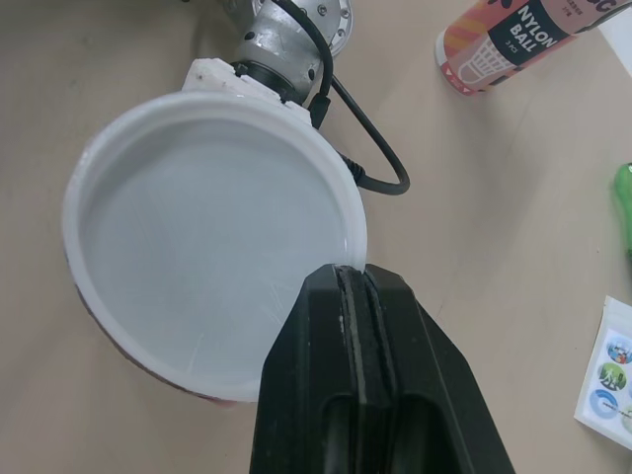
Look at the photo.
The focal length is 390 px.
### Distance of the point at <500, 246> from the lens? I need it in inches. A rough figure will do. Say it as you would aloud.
Fourteen inches

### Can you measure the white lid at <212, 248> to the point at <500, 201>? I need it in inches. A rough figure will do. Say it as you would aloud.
Thirteen inches

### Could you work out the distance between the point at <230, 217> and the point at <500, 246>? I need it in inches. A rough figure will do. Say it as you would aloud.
Twelve inches

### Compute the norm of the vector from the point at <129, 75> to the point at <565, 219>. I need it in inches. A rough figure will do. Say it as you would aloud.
Sixteen inches

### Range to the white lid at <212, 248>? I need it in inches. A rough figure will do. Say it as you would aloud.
Four inches

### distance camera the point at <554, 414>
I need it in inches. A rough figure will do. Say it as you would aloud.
Fourteen inches

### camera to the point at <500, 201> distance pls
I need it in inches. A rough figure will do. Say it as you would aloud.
Fourteen inches

